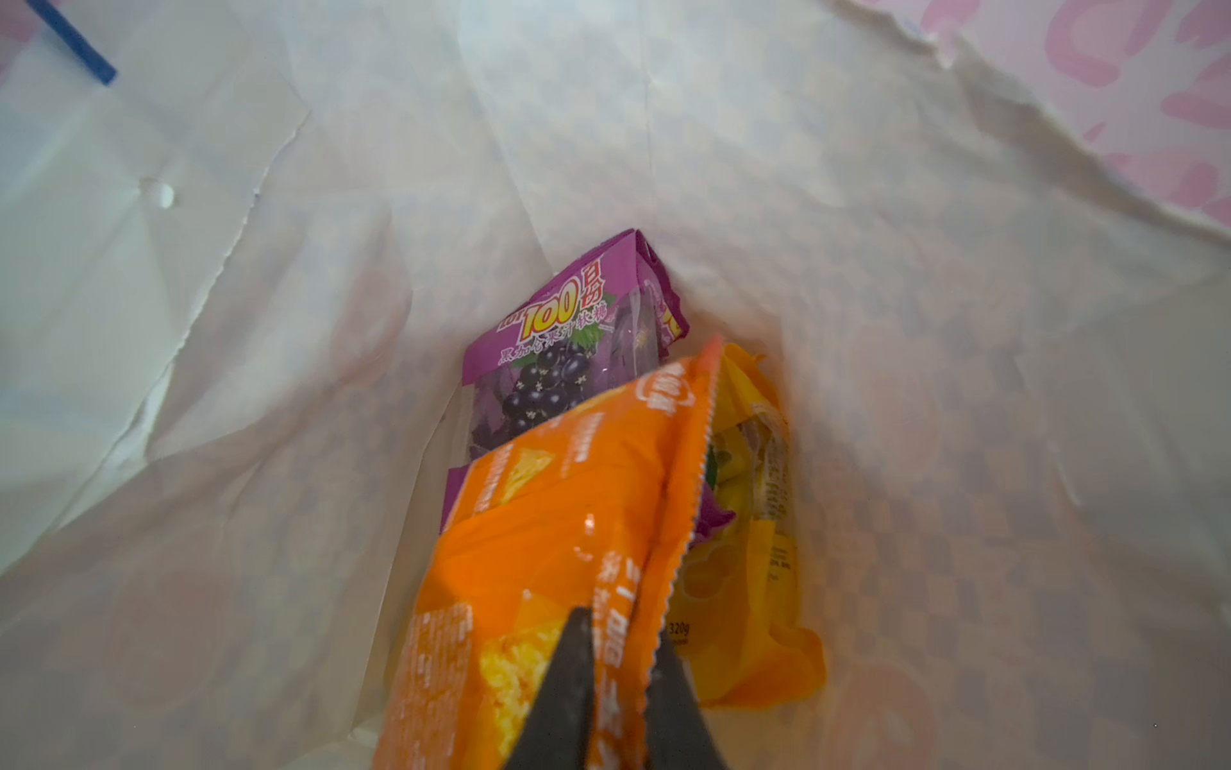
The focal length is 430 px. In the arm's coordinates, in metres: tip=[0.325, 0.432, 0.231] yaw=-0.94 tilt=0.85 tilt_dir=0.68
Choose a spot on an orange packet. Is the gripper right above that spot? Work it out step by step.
Orange packet: at (553, 533)
Going straight down, the gripper lands at: (607, 633)
Offset right in the image ≈ -0.014 m
Offset up in the image ≈ 0.020 m
Image right, in the arm's axes = (cos(yaw), sin(yaw)) = (cos(-0.94), sin(-0.94)) = (0.590, -0.808)
Image up, in the arm's axes = (-sin(yaw), cos(yaw)) = (0.808, 0.590)
Move = offset right * image right + offset up * image up = -0.014 * (0.590, -0.808) + 0.020 * (0.808, 0.590) = (0.008, 0.023) m
Goal = tip + move = (0.325, 0.432) + (0.008, 0.023) = (0.333, 0.455) m
Distance to move = sqrt(0.008^2 + 0.023^2) = 0.024 m
Lined up (within 0.02 m)? 0.024 >= 0.02, so no
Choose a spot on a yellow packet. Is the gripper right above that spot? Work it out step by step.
Yellow packet: at (752, 600)
Going straight down, the gripper lands at: (607, 633)
Offset right in the image ≈ 0.053 m
Offset up in the image ≈ 0.002 m
Image right, in the arm's axes = (cos(yaw), sin(yaw)) = (cos(-0.94), sin(-0.94)) = (0.590, -0.808)
Image up, in the arm's axes = (-sin(yaw), cos(yaw)) = (0.808, 0.590)
Move = offset right * image right + offset up * image up = 0.053 * (0.590, -0.808) + 0.002 * (0.808, 0.590) = (0.033, -0.042) m
Goal = tip + move = (0.325, 0.432) + (0.033, -0.042) = (0.358, 0.390) m
Distance to move = sqrt(0.033^2 + (-0.042)^2) = 0.053 m
Lined up (within 0.02 m)? 0.053 >= 0.02, so no
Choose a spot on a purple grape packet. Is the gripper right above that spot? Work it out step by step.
Purple grape packet: at (566, 347)
Going straight down, the gripper lands at: (607, 633)
Offset right in the image ≈ -0.026 m
Offset up in the image ≈ 0.113 m
Image right, in the arm's axes = (cos(yaw), sin(yaw)) = (cos(-0.94), sin(-0.94)) = (0.590, -0.808)
Image up, in the arm's axes = (-sin(yaw), cos(yaw)) = (0.808, 0.590)
Move = offset right * image right + offset up * image up = -0.026 * (0.590, -0.808) + 0.113 * (0.808, 0.590) = (0.076, 0.088) m
Goal = tip + move = (0.325, 0.432) + (0.076, 0.088) = (0.401, 0.520) m
Distance to move = sqrt(0.076^2 + 0.088^2) = 0.116 m
Lined up (within 0.02 m)? 0.116 >= 0.02, so no
